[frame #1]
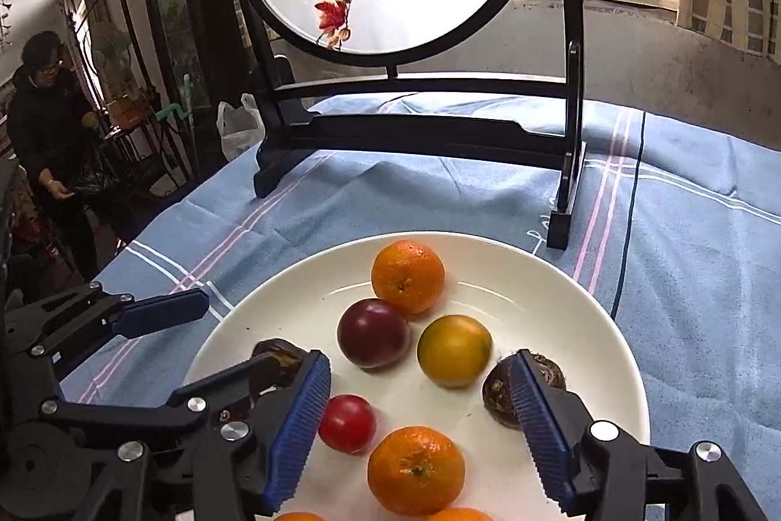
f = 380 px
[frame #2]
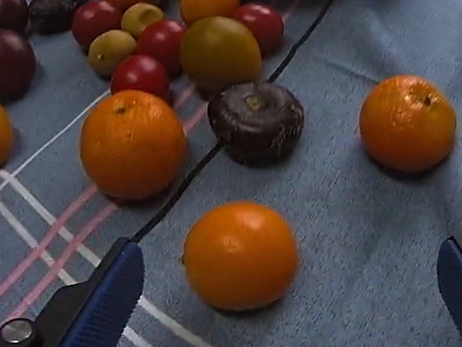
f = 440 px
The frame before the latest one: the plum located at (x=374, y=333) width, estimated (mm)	40
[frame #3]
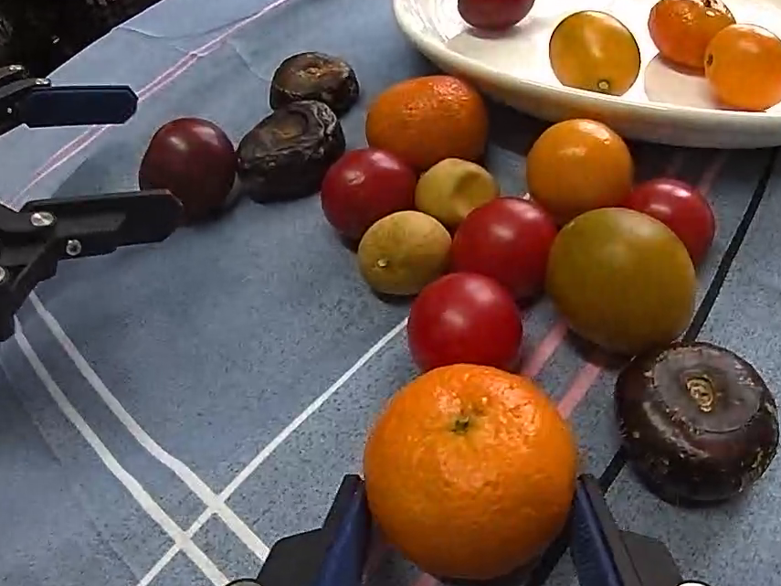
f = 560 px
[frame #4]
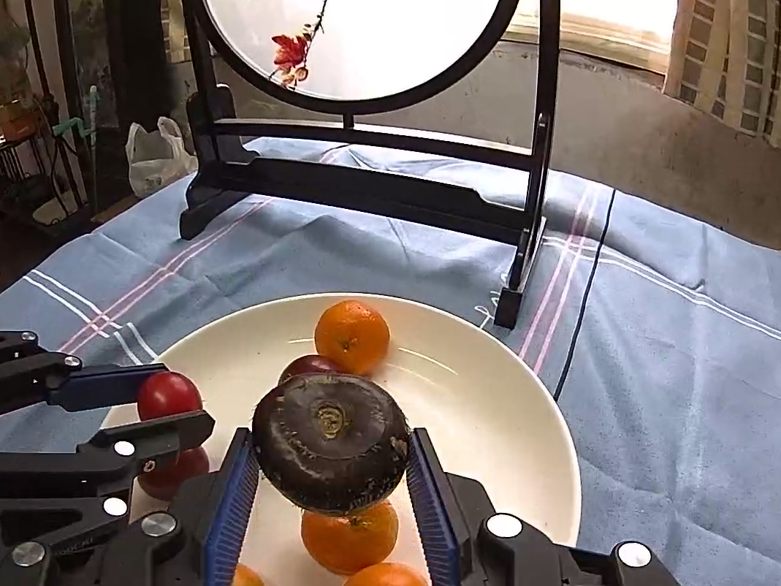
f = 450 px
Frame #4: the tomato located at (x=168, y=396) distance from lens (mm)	178
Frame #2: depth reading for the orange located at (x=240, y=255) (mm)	132
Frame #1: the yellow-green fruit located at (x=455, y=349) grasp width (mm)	37
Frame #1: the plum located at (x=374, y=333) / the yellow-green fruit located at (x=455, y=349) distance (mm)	45
